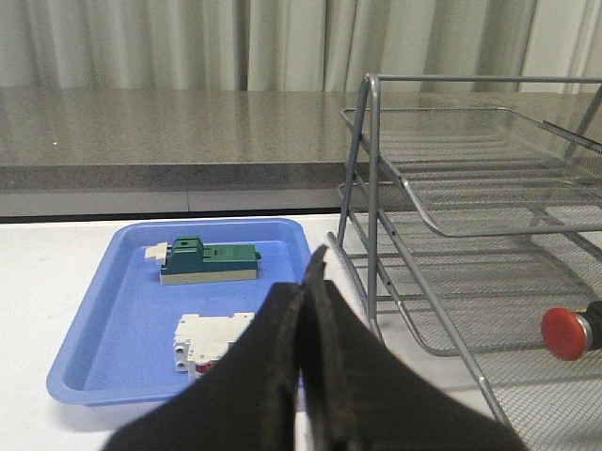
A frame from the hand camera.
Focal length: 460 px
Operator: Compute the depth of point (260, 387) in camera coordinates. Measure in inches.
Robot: Approx. 2.8in
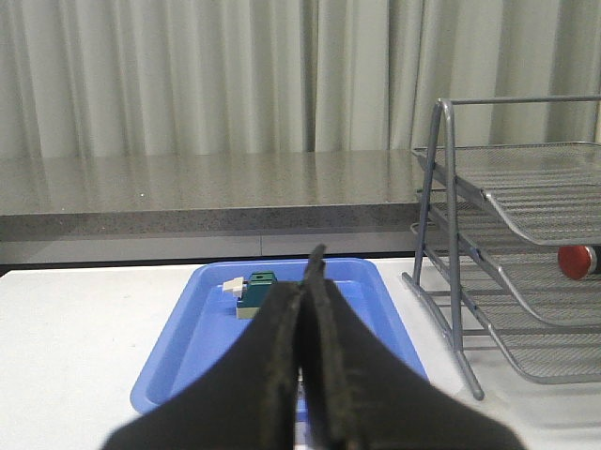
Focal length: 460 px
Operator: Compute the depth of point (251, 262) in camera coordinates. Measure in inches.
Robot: Approx. 26.8in
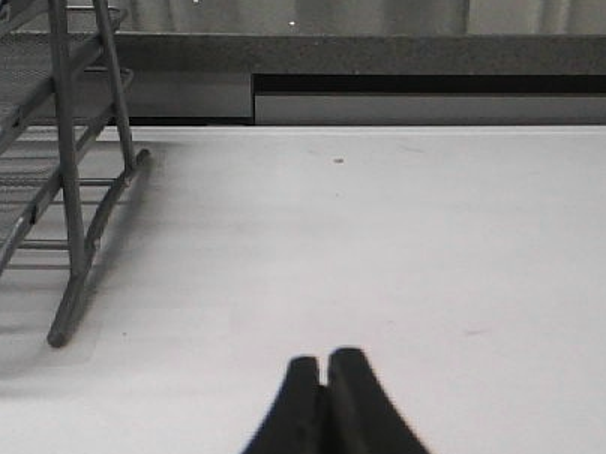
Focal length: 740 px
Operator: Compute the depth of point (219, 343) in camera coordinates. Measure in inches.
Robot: Approx. 17.2in
